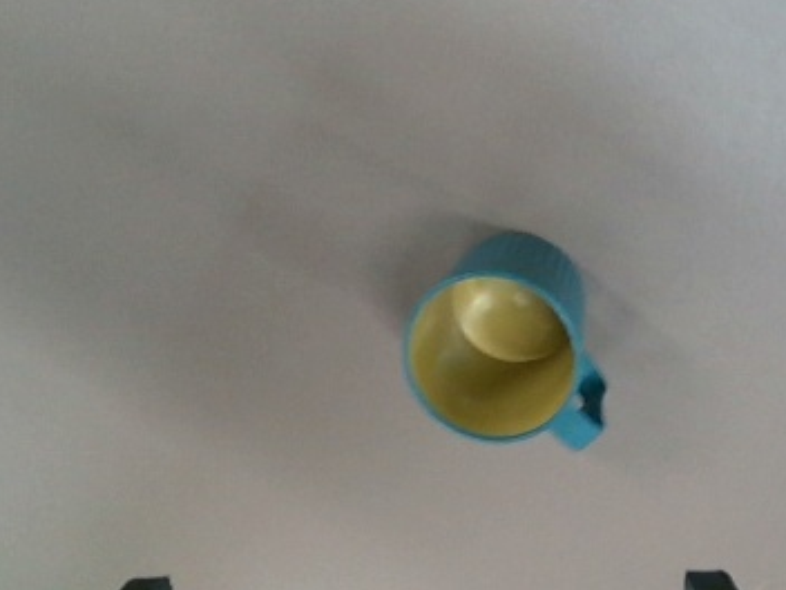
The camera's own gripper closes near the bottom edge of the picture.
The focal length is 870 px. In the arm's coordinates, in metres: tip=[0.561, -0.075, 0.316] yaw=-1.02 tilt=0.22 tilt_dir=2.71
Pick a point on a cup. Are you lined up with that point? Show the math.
Cup: pixel (499, 343)
Going straight down, the gripper lands at: (569, 246)
Gap right in the image: about -0.038 m
Gap up in the image: about -0.054 m
Image right, in the arm's axes = (cos(yaw), sin(yaw)) = (cos(-1.02), sin(-1.02)) = (0.523, -0.852)
Image up, in the arm's axes = (-sin(yaw), cos(yaw)) = (0.852, 0.523)
Move = gap right * image right + gap up * image up = -0.038 * (0.523, -0.852) + (-0.054) * (0.852, 0.523) = (-0.066, 0.004) m
Goal = tip + move = (0.561, -0.075) + (-0.066, 0.004) = (0.495, -0.071) m
Length of the move = sqrt((-0.066)^2 + 0.004^2) = 0.066 m
Lined up (within 0.02 m)? 0.066 >= 0.02, so no
